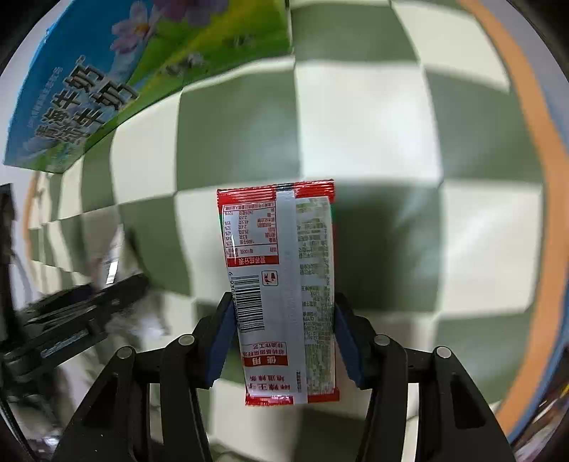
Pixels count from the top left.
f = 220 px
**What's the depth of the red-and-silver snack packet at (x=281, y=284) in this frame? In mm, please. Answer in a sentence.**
In camera coordinates, the red-and-silver snack packet at (x=281, y=284) has a depth of 99 mm.

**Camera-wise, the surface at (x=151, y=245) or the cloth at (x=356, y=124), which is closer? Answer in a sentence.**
Checking the surface at (x=151, y=245) against the cloth at (x=356, y=124), the one with less depth is the cloth at (x=356, y=124).

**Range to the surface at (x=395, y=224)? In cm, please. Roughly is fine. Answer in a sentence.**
The estimated depth of the surface at (x=395, y=224) from the camera is 10 cm.

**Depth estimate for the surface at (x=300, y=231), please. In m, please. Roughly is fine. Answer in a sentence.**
In this image, the depth of the surface at (x=300, y=231) is roughly 0.10 m.

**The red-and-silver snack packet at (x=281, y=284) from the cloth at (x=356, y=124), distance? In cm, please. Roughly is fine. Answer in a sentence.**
Measured point to point, the red-and-silver snack packet at (x=281, y=284) and the cloth at (x=356, y=124) are 9 cm apart.

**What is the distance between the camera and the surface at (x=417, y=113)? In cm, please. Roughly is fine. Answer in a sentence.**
Measured from the camera, the surface at (x=417, y=113) is 9 cm away.

